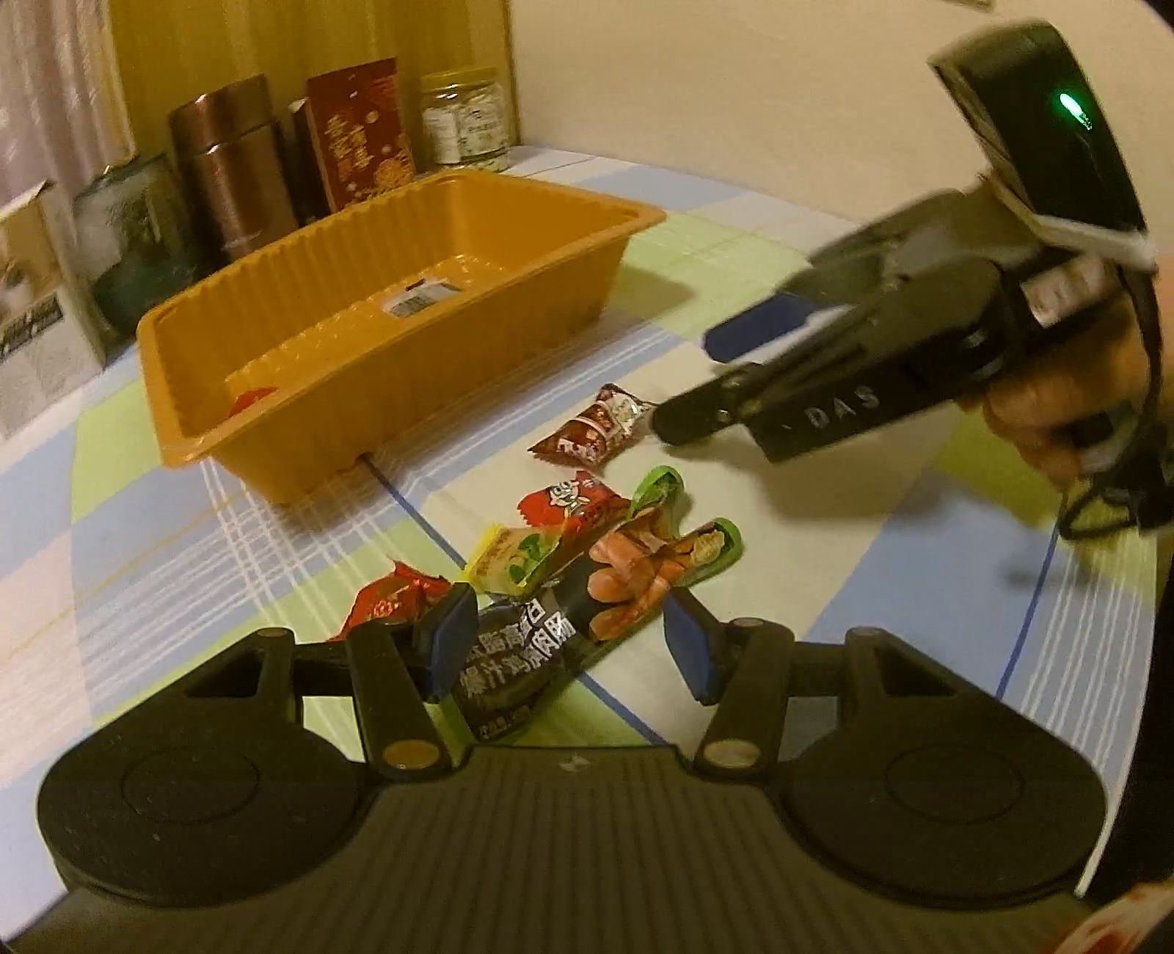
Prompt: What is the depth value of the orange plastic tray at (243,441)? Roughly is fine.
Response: Approximately 18 cm.

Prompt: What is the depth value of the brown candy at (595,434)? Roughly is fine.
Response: Approximately 22 cm.

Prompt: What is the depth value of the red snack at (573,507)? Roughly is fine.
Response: Approximately 19 cm.

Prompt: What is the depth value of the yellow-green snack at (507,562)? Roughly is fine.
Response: Approximately 18 cm.

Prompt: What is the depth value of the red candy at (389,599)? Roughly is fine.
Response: Approximately 17 cm.

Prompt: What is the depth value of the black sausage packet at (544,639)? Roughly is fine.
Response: Approximately 15 cm.

